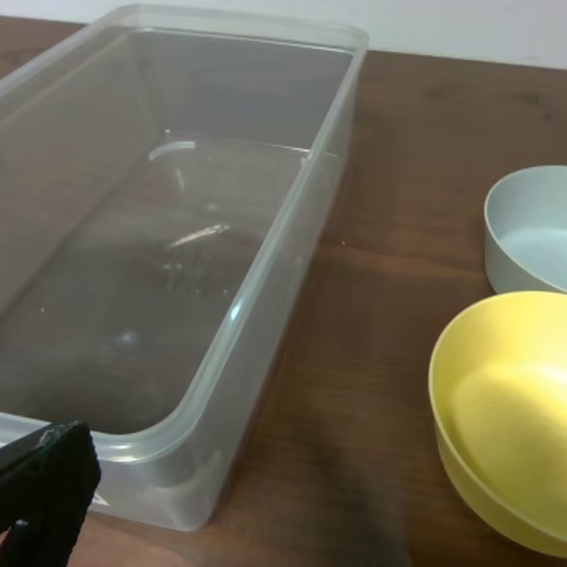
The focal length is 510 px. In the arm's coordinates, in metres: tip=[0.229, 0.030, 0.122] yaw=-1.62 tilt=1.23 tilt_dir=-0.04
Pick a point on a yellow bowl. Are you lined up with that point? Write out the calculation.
Yellow bowl: pixel (552, 370)
Spot straight below the gripper: below the image
Offset right in the image ≈ 0.111 m
Offset up in the image ≈ 0.115 m
Image right, in the arm's axes = (cos(yaw), sin(yaw)) = (cos(-1.62), sin(-1.62)) = (-0.049, -0.999)
Image up, in the arm's axes = (-sin(yaw), cos(yaw)) = (0.999, -0.049)
Move = offset right × image right + offset up × image up = 0.111 × (-0.049, -0.999) + 0.115 × (0.999, -0.049) = (0.109, -0.117) m
Target = tip + move = (0.229, 0.030) + (0.109, -0.117) = (0.338, -0.087) m
Distance to move = √(0.109² + (-0.117)²) = 0.160 m
Lined up (within 0.02 m)? 0.160 ≥ 0.02, so no
